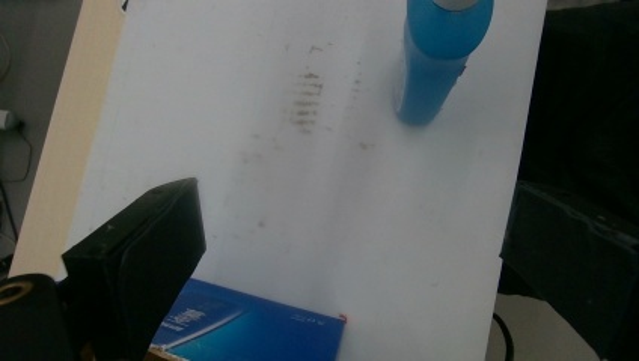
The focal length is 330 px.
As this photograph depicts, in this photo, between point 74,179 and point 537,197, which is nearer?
point 537,197

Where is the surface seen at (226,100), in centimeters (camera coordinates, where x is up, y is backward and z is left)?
(9.8, -39.5, 11.2)

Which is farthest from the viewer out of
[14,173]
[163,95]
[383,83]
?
[14,173]

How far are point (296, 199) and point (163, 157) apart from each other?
17.5cm

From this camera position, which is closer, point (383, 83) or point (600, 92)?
point (383, 83)

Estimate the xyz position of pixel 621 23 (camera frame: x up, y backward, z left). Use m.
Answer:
(0.200, -0.413, -0.382)

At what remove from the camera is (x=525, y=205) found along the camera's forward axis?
0.266ft

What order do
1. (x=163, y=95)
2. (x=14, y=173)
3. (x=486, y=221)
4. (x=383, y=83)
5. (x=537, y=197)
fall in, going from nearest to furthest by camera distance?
(x=537, y=197) < (x=486, y=221) < (x=383, y=83) < (x=163, y=95) < (x=14, y=173)

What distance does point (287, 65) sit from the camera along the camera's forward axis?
38.8 cm

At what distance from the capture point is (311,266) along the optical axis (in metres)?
0.359

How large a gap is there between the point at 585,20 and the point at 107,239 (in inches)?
23.16

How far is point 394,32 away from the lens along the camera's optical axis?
1.220 feet

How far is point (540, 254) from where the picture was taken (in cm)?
7.8

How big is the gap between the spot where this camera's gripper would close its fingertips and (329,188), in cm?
25.2

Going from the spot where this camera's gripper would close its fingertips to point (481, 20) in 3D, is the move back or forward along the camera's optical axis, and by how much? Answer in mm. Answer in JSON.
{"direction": "forward", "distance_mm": 85}

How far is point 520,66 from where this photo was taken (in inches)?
13.69

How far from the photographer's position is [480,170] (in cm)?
34.3

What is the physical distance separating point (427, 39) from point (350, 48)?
0.605ft

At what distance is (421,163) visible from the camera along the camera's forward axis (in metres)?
0.353

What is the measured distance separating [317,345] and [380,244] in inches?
4.74

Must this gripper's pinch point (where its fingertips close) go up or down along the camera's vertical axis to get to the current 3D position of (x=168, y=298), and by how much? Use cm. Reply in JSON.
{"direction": "down", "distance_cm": 2.1}

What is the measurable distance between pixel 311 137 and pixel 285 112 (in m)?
0.044

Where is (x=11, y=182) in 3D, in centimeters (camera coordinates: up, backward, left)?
(-0.7, -127.4, 121.1)

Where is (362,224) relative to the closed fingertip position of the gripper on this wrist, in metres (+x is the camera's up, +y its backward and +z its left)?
(-0.040, -0.242, -0.037)

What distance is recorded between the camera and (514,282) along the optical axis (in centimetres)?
44.1

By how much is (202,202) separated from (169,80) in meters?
0.162

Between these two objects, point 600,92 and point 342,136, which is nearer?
point 342,136
